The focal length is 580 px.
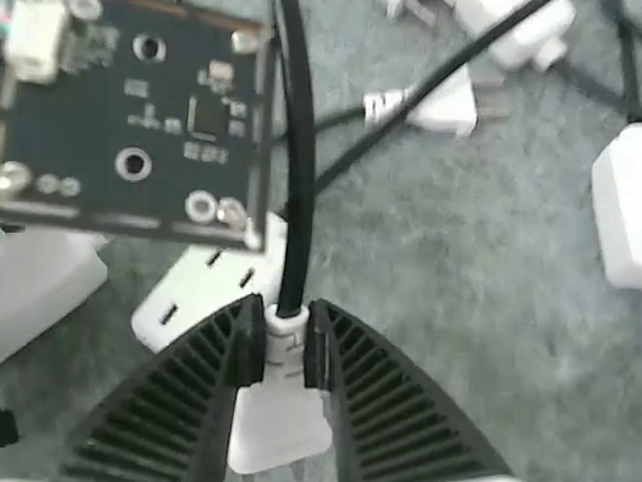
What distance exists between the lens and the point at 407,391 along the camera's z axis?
0.100 m

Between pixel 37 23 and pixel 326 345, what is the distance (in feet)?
0.244

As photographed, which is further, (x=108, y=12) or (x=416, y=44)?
(x=416, y=44)

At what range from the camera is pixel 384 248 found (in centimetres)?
19.9

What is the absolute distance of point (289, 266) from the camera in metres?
0.121

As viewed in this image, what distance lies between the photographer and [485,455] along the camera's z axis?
86mm

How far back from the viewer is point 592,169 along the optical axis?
0.202 meters

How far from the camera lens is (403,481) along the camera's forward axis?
82 millimetres

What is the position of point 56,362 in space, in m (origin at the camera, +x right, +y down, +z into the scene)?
(-0.083, 0.038, 0.185)

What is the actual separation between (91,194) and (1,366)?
13.9cm

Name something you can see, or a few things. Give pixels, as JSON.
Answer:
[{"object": "white plug", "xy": [274, 408]}]

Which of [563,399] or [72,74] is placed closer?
[72,74]

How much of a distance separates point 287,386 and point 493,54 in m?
0.158

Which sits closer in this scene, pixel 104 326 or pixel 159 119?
pixel 159 119

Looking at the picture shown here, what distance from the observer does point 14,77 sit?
7.3cm

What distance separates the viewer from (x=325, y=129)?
0.212m

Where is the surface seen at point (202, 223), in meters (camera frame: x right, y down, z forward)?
(-0.016, -0.002, 0.078)
